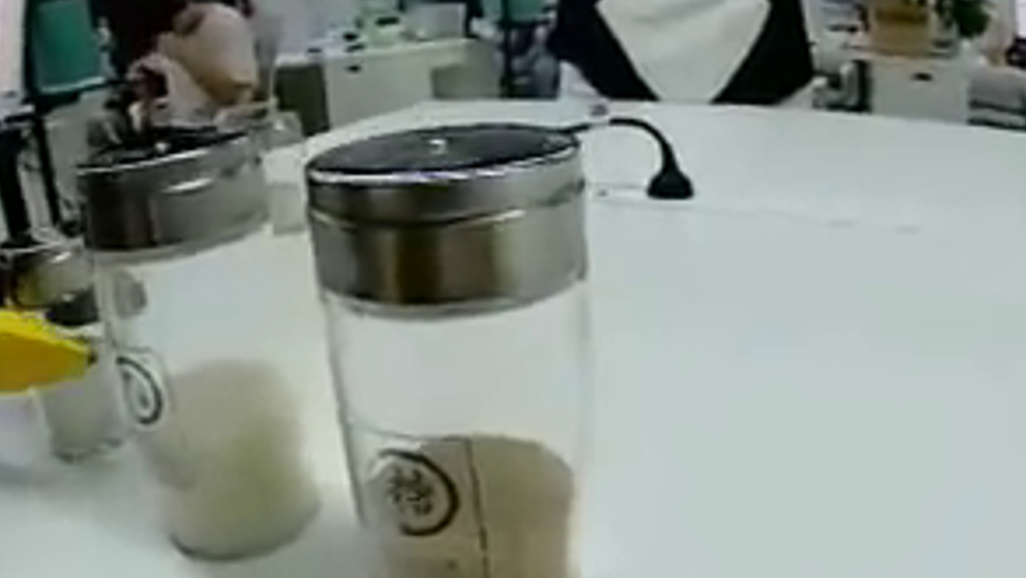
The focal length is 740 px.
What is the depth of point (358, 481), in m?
0.151
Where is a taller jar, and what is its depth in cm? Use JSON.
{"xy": [446, 232], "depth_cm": 11.9}
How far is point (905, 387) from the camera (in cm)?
25.3
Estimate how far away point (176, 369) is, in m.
0.189
